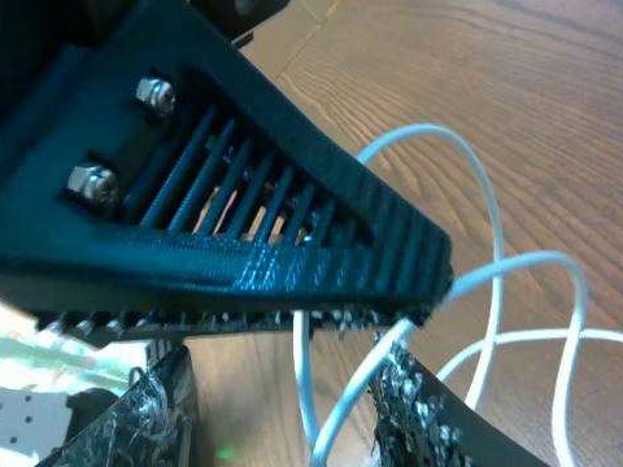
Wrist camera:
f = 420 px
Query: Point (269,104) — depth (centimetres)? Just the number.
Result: 7.7
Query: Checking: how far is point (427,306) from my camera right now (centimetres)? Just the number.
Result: 7.5
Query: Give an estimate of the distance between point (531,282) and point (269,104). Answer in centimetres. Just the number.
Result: 32.4
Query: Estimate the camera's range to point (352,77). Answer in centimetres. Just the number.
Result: 65.9
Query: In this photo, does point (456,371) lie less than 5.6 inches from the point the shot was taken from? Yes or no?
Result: No.
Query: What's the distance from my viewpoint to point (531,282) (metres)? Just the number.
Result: 0.341
